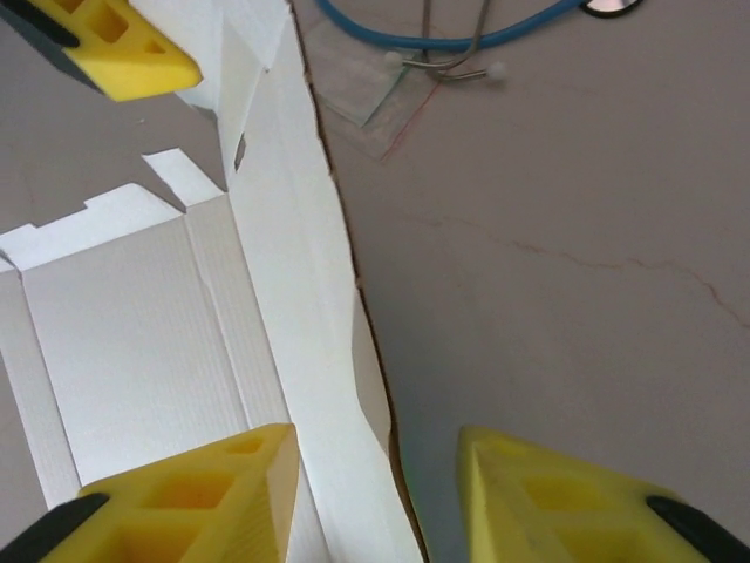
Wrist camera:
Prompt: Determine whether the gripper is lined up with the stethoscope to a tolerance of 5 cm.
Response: no

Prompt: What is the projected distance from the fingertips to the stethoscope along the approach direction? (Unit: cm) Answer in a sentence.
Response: Depth-wise, along the approach, the stethoscope lies in front of the fingers by 32.0 cm.

